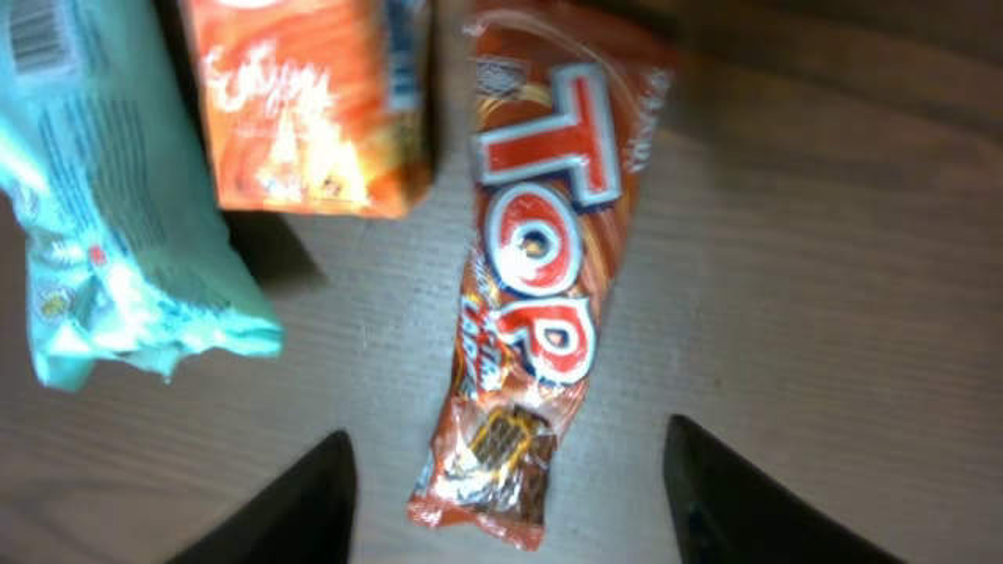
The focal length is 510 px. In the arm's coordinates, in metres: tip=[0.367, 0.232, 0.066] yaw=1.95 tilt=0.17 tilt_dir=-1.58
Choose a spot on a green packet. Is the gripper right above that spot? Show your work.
Green packet: pixel (144, 296)
Going straight down, the gripper lands at: (526, 342)
Error right in the picture: about -0.103 m
Error up in the picture: about 0.013 m
Picture right, in the arm's axes = (cos(yaw), sin(yaw)) = (cos(1.95), sin(1.95)) = (-0.370, 0.929)
Picture up, in the arm's axes = (-sin(yaw), cos(yaw)) = (-0.929, -0.370)
Move = error right * picture right + error up * picture up = -0.103 * (-0.370, 0.929) + 0.013 * (-0.929, -0.370) = (0.026, -0.100) m
New position = tip + move = (0.367, 0.232) + (0.026, -0.100) = (0.393, 0.132) m
Length of the move = sqrt(0.026^2 + (-0.100)^2) = 0.103 m
Lined up (within 0.02 m)? 0.103 >= 0.02, so no
